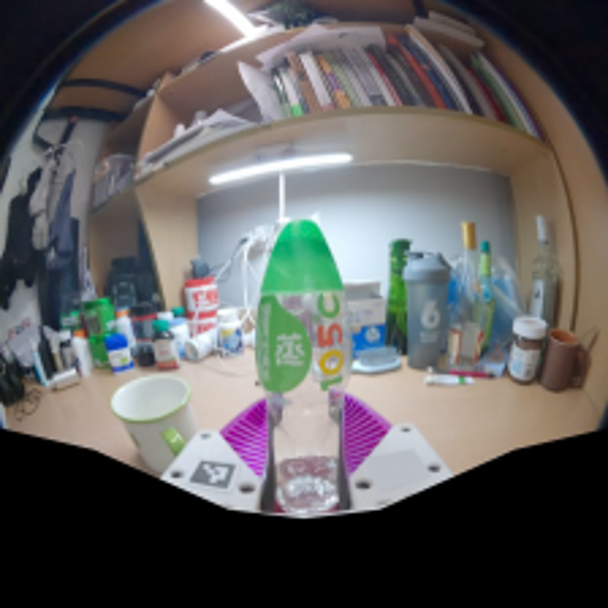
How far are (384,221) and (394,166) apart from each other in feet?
0.56

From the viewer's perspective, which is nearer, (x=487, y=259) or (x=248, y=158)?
(x=487, y=259)

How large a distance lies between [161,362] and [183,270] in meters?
0.31

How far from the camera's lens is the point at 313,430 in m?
0.10

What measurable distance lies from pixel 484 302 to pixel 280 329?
43.0cm

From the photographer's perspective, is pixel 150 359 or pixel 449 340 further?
pixel 150 359

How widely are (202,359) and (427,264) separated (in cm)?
51.8

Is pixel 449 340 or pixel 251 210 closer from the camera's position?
pixel 449 340

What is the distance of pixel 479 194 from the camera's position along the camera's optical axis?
0.49 metres

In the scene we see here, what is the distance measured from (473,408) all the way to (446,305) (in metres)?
0.19

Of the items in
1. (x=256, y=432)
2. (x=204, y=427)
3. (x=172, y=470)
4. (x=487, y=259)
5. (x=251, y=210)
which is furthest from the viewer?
(x=251, y=210)

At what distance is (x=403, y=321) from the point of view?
475 mm

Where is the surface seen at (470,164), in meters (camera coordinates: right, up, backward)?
(0.414, 0.343, -0.395)

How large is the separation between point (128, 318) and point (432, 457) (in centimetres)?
67.8

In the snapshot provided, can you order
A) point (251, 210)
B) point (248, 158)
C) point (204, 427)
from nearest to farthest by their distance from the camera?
point (204, 427), point (248, 158), point (251, 210)

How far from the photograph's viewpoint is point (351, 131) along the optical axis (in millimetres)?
332

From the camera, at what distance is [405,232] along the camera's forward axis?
0.60m

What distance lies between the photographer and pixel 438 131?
0.28m

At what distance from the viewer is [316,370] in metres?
0.10

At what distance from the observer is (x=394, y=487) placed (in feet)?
0.18

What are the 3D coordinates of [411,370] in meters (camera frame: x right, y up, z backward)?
(0.202, -0.128, -0.404)

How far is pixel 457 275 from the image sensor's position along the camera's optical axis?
396 millimetres

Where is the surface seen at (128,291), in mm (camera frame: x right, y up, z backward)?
(-555, 35, -601)
